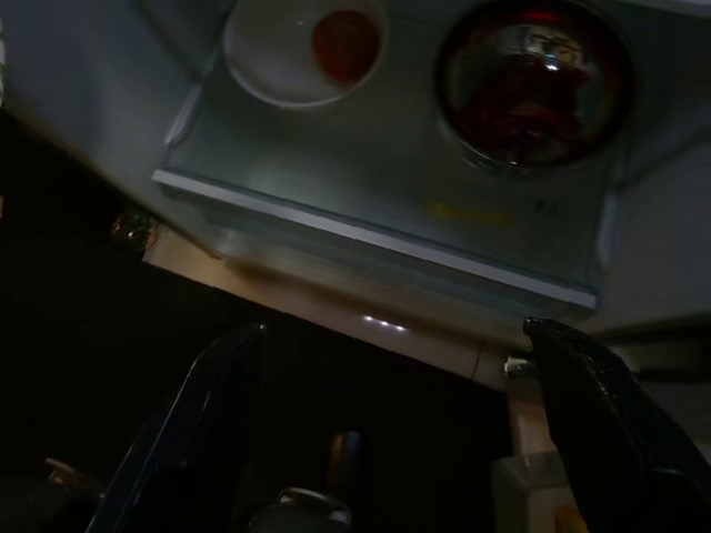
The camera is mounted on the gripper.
depth from camera for the surface at <580, 254>
Roughly is fine.

43 cm.

the depth at the surface at <341, 234>? Roughly is fine.

45 cm.

How far back from the lens is the surface at <576, 281>? Roughly is fine.

43 cm.

Which is farther away in this picture, the surface at <683, 127> or the surface at <180, 411>?

The surface at <683, 127>.

What depth does the camera see the surface at <442, 239> at? Roughly is fine.

46 cm.

Where along the depth axis is the surface at <534, 37>, counting from the camera? Roughly is fine.

42 cm.

